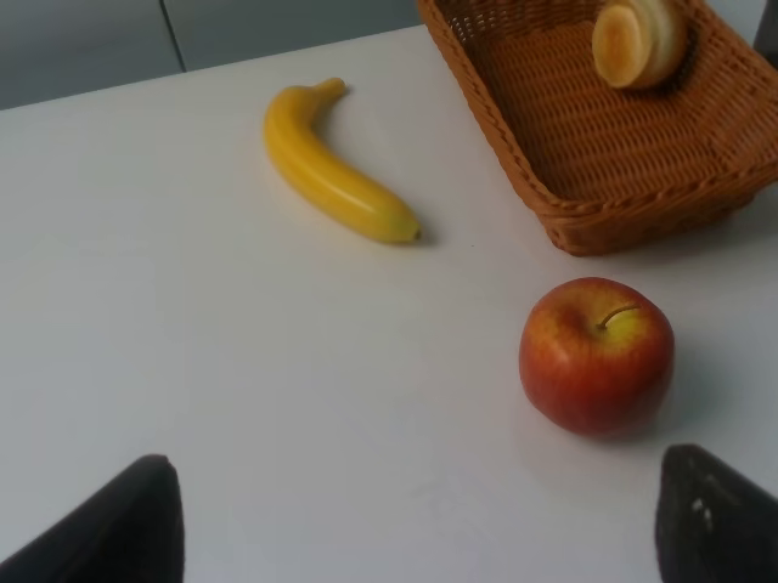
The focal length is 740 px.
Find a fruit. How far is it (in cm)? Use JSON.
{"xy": [598, 345], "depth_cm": 35.5}
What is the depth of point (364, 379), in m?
0.428
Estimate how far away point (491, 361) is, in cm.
43.1
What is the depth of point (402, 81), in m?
0.596
